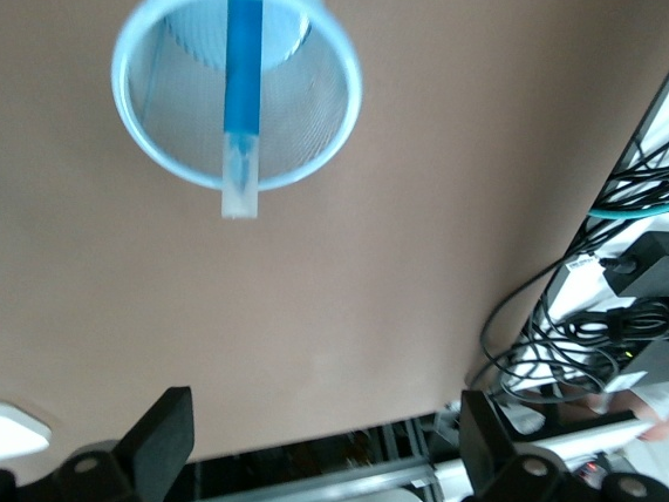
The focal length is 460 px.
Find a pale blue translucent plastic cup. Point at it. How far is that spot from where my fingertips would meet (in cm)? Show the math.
Where the fingertips would meet: at (331, 400), depth ≈ 16.4 cm
Pale blue translucent plastic cup: at (294, 99), depth ≈ 23.2 cm
Ahead = object depth − fingertip depth = 23.2 − 16.4 = 6.8 cm
Right of the fingertips ≈ -2.3 cm
Down from the fingertips ≈ -12.9 cm
Straight-line distance = √(ahead² + right² + down²) = √(6.8² + (-2.3)² + (-12.9)²) = 14.8 cm
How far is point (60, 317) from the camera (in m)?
0.39
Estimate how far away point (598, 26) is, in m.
0.28
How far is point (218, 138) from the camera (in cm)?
21.4
